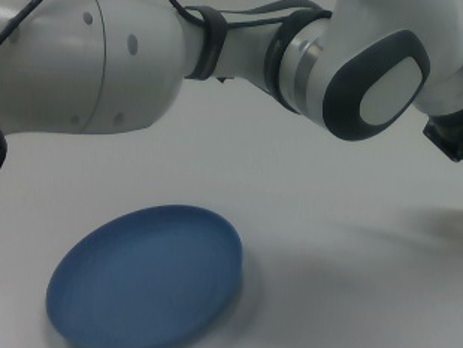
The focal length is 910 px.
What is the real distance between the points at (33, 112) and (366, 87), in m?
0.28
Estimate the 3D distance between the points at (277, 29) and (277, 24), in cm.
0.5
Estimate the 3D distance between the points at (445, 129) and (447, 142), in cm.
9.6
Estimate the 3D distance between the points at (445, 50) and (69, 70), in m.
0.36
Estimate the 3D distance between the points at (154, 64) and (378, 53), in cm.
21.3
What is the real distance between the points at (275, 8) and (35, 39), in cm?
30.8
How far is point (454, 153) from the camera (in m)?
1.01
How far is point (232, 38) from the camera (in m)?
0.82
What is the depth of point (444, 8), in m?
0.81
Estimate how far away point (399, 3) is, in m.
0.78
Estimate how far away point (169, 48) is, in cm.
65.8
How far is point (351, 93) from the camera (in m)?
0.77
